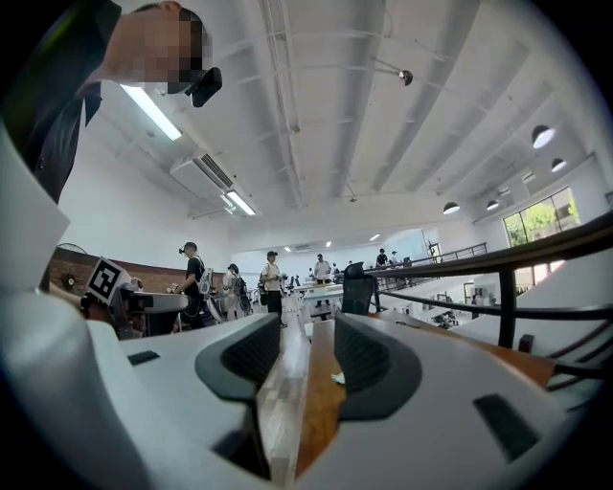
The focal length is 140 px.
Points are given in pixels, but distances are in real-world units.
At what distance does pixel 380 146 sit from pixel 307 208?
275.8cm

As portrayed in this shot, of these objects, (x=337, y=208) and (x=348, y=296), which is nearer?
(x=348, y=296)

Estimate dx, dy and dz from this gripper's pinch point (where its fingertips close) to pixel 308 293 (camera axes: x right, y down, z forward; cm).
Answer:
(5.1, 88.6, 240.5)

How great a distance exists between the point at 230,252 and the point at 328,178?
394.1cm

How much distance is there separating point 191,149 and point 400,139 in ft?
14.18

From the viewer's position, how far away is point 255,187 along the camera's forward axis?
341.6 cm

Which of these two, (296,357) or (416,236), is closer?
(296,357)

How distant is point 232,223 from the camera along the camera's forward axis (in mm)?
4728

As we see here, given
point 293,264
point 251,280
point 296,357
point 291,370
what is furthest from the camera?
point 293,264

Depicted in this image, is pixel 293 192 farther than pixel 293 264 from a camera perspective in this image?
No

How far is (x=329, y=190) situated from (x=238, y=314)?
4.32 m

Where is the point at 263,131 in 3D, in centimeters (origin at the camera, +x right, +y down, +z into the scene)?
(-72.8, -188.4, 205.1)

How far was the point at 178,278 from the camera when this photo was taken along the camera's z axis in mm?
2508

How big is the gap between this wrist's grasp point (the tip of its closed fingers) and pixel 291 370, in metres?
1.86

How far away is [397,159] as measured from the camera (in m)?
3.07

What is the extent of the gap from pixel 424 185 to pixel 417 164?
1142 millimetres

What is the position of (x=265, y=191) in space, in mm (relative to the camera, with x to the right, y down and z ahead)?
(-1102, -1348, 3696)

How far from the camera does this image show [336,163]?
320.4 centimetres

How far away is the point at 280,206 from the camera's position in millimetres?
4532

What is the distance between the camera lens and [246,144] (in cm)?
222.4

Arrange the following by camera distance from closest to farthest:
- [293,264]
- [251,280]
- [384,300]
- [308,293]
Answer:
[308,293] < [384,300] < [251,280] < [293,264]

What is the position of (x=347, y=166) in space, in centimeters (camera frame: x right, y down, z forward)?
(99.2, -184.4, 319.6)

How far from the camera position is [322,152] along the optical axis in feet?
9.30

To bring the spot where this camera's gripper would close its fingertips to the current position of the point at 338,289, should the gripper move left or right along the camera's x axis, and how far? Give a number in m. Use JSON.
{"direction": "right", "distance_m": 0.592}

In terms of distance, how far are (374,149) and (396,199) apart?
224.9cm

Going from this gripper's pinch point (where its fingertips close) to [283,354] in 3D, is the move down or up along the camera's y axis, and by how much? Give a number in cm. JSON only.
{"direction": "down", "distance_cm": 153.0}

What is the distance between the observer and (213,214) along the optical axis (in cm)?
378.3
